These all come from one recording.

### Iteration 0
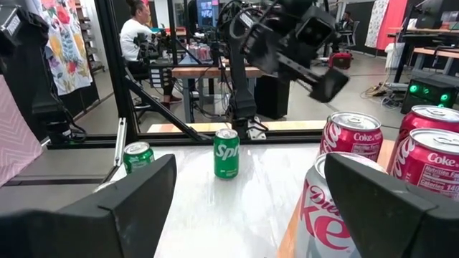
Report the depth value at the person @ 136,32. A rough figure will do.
The depth is 8 feet.

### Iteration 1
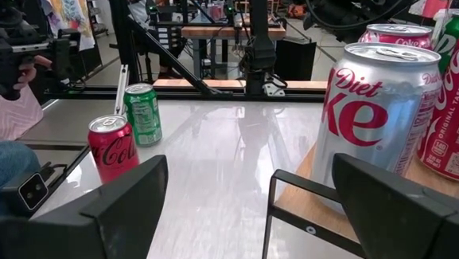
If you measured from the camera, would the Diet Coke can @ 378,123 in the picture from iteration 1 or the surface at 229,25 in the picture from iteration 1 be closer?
The nearer one is the Diet Coke can @ 378,123 in the picture from iteration 1.
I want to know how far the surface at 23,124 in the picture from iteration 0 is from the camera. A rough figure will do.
It's roughly 9 feet from the lens.
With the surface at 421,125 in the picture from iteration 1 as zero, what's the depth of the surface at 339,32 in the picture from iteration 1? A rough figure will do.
The surface at 339,32 in the picture from iteration 1 is 1 foot farther back.
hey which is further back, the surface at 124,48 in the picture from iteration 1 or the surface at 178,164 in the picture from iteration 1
The farther one is the surface at 124,48 in the picture from iteration 1.
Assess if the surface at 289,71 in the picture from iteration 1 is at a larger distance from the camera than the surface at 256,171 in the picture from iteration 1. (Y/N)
Y
